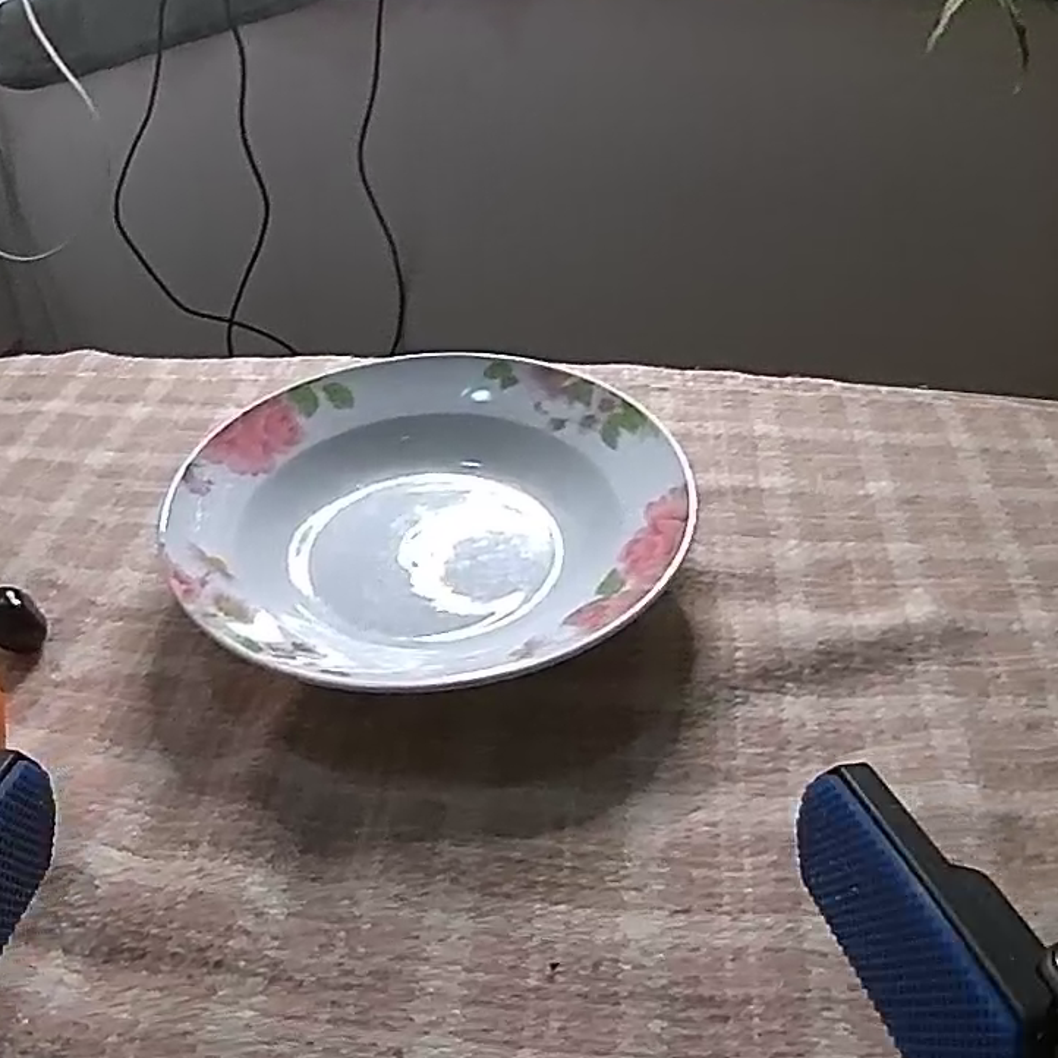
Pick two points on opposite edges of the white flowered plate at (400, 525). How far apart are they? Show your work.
Physical size: about 17.5 cm
Edge pixels: (158, 530), (691, 514)
Size in pixels = sqrt((691 - 158)^2 + (530 - 514)^2) = 533 px
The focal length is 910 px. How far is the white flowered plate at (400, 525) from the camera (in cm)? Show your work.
Depth = focal length * physical size / size in pixels = 910 * 17.5 / 533 = 29.9 cm
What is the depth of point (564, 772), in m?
0.243
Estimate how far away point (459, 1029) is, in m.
0.183
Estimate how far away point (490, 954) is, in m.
0.198
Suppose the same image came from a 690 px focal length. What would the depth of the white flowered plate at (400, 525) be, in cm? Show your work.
Depth = focal length * physical size / size in pixels = 690 * 17.5 / 533 = 22.7 cm
